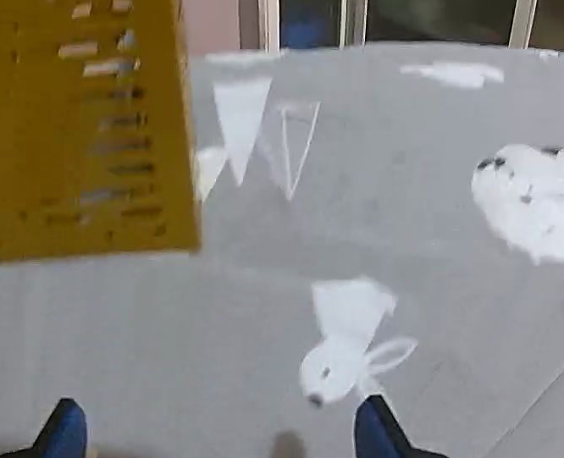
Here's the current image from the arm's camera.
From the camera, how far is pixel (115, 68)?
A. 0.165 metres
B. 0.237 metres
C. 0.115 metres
A. 0.165 metres
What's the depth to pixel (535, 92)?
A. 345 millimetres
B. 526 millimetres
A. 345 millimetres
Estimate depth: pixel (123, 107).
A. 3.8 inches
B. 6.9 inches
B. 6.9 inches
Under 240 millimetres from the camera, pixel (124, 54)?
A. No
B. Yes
B. Yes
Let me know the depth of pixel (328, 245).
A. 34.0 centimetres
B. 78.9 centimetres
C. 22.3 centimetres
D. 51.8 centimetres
C. 22.3 centimetres
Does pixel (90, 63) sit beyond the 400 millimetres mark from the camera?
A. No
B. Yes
A. No
